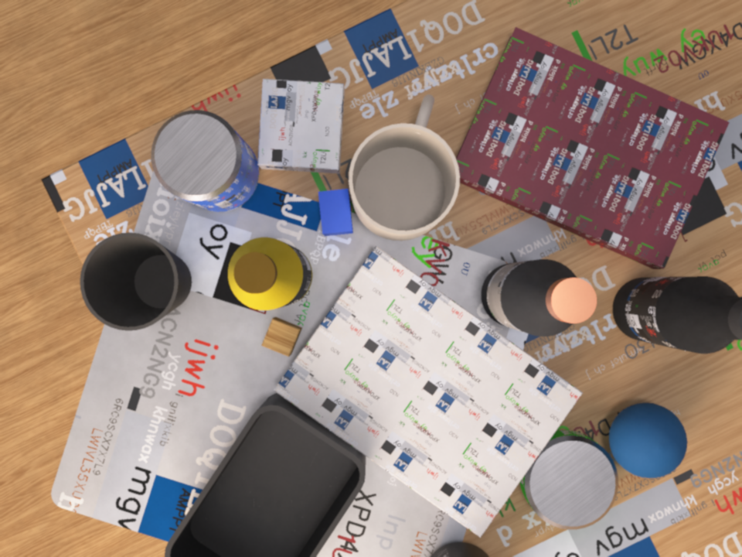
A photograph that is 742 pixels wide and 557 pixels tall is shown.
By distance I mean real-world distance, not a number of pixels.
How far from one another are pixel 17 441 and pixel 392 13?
1.057 metres

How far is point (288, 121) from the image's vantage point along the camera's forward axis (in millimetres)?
738

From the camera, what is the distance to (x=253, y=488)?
76.1 cm

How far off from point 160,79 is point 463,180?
2.804 ft

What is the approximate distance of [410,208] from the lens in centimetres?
76.2

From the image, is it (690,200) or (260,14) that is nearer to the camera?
(690,200)

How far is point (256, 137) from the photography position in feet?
2.514

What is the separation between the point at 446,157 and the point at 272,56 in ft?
2.704

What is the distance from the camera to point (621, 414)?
0.732 m

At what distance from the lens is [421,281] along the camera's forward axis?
2.325ft

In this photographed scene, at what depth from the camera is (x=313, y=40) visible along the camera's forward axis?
1423 millimetres

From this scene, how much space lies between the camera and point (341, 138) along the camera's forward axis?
75.1 cm

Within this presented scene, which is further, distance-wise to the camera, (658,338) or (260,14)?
(260,14)

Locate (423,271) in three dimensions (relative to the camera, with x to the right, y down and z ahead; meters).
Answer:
(0.050, -0.006, 0.765)

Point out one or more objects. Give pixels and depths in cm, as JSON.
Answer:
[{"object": "ball", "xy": [648, 440], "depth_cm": 70.0}, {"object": "cube", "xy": [281, 336], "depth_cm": 73.8}]

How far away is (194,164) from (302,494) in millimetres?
322

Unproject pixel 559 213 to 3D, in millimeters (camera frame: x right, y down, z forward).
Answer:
(171, -59, 737)

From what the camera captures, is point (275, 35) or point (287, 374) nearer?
point (287, 374)
